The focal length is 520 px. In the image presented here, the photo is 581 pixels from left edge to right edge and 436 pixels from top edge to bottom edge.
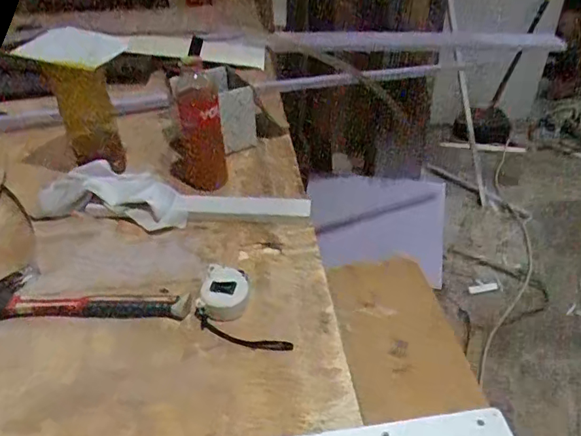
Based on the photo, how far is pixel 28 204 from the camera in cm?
87.1

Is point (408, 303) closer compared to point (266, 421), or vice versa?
point (266, 421)

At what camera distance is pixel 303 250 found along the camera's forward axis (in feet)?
2.486

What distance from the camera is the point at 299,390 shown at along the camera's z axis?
582 millimetres

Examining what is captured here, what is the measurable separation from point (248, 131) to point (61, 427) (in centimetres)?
62.3

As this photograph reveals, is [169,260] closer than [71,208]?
Yes

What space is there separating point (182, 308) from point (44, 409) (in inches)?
7.45

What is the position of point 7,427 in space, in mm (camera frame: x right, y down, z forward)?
(-315, 233, 579)

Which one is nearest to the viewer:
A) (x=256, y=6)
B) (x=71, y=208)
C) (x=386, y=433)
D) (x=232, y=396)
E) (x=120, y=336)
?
(x=386, y=433)

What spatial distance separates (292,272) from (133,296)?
0.215 metres

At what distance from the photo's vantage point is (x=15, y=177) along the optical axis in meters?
0.931

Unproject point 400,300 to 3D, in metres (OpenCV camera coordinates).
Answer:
(0.142, 0.107, 0.670)

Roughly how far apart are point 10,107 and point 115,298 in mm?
805

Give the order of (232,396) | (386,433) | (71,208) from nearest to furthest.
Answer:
(386,433)
(232,396)
(71,208)

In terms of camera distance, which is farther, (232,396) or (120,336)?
(120,336)

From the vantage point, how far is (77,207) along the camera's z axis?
84.6cm

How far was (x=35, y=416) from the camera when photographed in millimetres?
585

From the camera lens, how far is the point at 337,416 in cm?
55.2

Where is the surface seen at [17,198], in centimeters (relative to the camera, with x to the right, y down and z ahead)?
(-46.8, -3.4, 89.3)

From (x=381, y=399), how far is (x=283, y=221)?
309 millimetres

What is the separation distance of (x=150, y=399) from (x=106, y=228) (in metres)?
0.338

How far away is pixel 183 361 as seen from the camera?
0.614m

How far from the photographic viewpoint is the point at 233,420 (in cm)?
55.2
